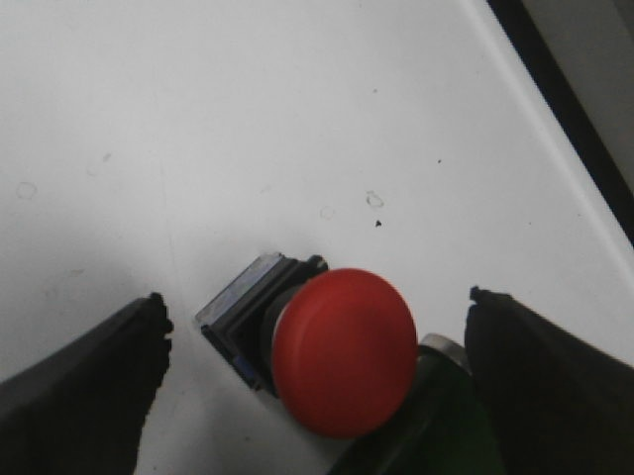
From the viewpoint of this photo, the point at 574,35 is 23.5cm away.
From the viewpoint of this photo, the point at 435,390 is 13.6cm away.
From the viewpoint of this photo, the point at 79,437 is 7.8cm away.
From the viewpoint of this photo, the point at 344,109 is 20.5cm away.
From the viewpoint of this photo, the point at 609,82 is 23.8cm away.
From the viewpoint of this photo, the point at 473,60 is 23.8cm away.
